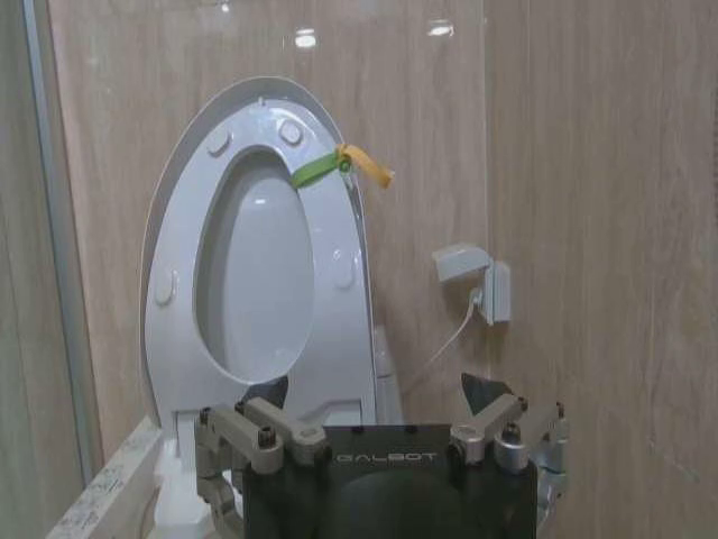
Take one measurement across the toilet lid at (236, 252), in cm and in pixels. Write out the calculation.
Real size ≈ 36.9 cm
Edges: (143, 257), (364, 247)
Apparent size = √((364 − 143)² + (257 − 247)²) = 221 px
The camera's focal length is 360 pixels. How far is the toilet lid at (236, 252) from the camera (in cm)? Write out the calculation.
Distance = focal length × real size / apparent size = 360 × 36.9 / 221 = 60.1 cm
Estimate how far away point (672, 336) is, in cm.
35.8
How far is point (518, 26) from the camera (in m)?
0.678
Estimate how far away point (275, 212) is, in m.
0.652
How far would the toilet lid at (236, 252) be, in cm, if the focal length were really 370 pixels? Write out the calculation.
Distance = focal length × real size / apparent size = 370 × 36.9 / 221 = 61.8 cm
